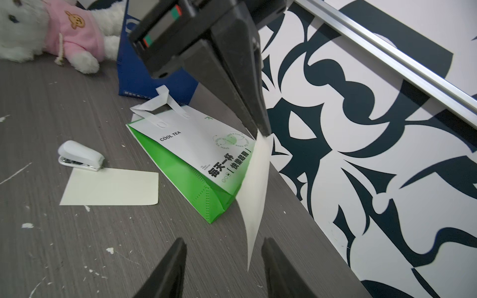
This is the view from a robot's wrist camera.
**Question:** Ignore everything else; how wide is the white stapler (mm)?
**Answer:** 40

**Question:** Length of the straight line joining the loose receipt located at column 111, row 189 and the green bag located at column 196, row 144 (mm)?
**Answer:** 170

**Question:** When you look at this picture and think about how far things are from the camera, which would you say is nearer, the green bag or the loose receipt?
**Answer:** loose receipt

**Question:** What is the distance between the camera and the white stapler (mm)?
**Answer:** 274

